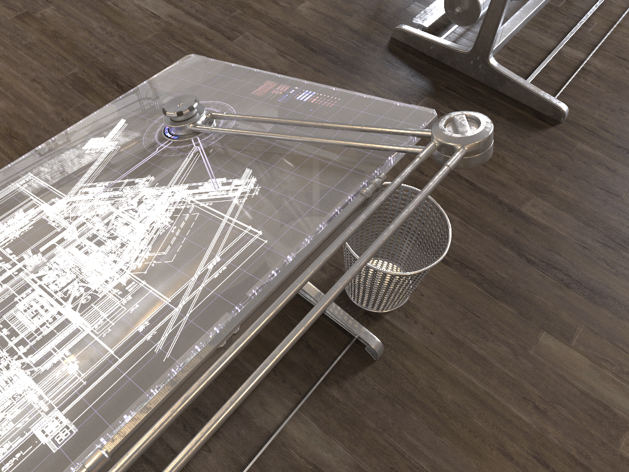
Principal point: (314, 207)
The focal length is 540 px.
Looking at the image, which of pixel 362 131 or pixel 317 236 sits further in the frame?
pixel 362 131

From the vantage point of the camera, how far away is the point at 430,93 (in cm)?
265

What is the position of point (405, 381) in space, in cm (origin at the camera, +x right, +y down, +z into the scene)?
(30, 57, 178)

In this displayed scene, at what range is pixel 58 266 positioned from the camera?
42.5 inches

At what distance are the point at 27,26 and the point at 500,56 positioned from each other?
8.07ft

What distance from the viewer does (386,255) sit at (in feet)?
6.80

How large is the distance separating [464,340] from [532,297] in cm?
33

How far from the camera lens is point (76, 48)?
2.72 metres

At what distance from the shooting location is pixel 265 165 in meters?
1.20

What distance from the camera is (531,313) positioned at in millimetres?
1957

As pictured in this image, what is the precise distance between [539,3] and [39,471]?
10.1 feet

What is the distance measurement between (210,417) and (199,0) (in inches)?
89.3

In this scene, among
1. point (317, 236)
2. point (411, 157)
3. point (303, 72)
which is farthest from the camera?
point (303, 72)

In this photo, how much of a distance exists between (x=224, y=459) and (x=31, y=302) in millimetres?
858

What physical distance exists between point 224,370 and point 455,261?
0.94 m

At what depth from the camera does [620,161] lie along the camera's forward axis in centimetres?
244

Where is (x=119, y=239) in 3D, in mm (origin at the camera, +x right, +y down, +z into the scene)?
(-397, 65, 1108)

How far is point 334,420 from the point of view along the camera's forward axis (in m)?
1.69

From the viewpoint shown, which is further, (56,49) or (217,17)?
(217,17)

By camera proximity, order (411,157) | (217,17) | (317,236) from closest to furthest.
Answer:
(317,236) → (411,157) → (217,17)

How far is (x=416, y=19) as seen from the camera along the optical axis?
9.51ft

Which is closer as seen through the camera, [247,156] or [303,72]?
[247,156]

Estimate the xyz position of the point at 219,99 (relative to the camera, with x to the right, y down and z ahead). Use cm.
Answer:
(-26, -29, 148)
